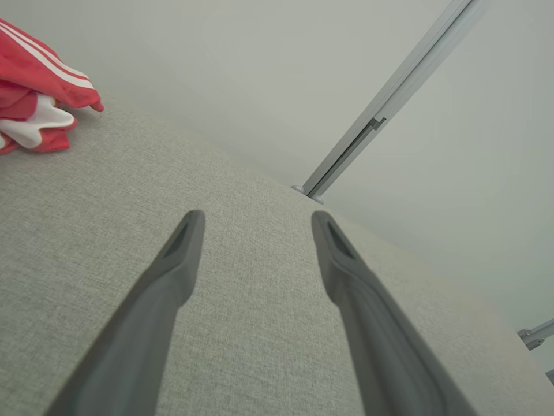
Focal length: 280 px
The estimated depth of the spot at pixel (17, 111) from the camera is 8.0 inches.
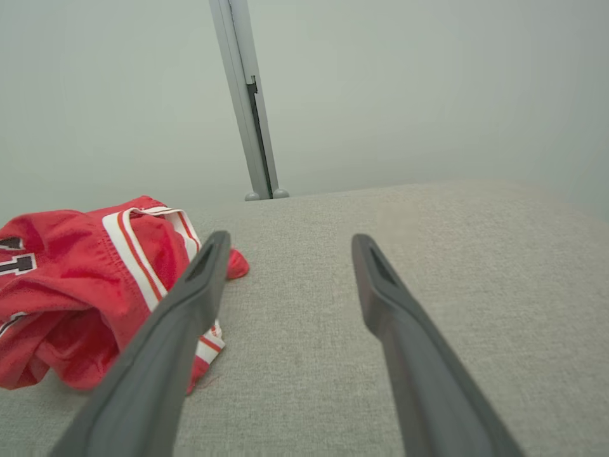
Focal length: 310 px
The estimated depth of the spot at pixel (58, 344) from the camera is 7.4 inches.
